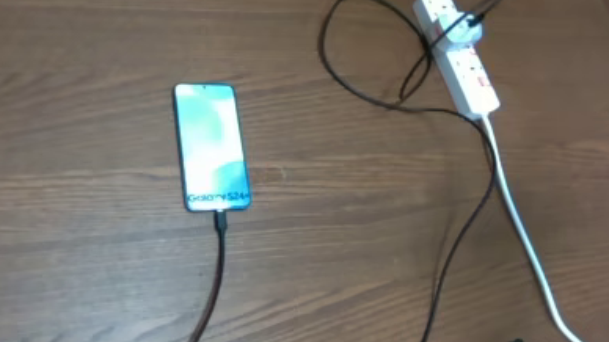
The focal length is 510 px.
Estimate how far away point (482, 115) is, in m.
0.728
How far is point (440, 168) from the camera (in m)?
0.695
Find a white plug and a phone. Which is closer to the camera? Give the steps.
White plug: at (457, 60), depth ≈ 74.0 cm
Phone: at (214, 160), depth ≈ 58.4 cm
Comparison: 58.4 < 74.0
Closer: phone
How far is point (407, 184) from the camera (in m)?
0.669
